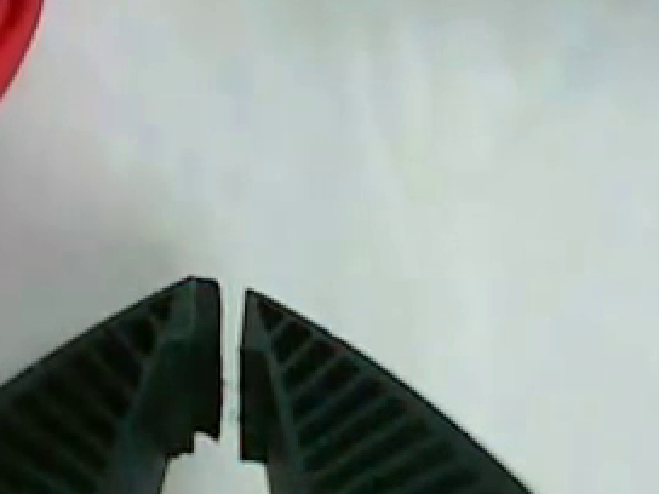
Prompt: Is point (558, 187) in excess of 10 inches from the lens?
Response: Nope

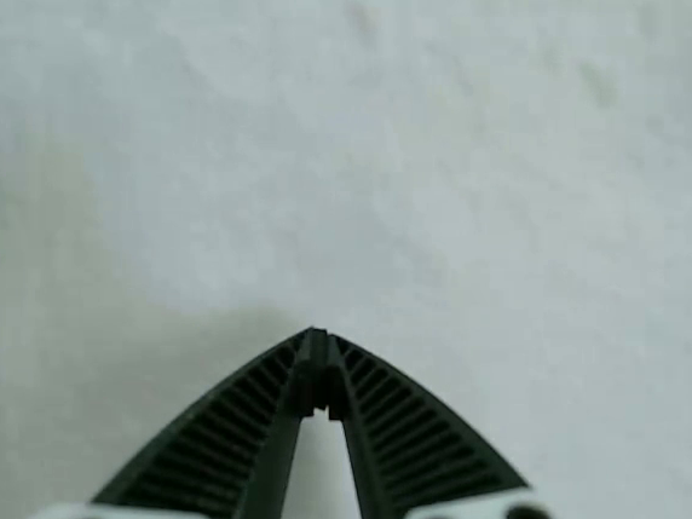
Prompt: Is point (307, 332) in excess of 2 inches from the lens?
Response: Yep

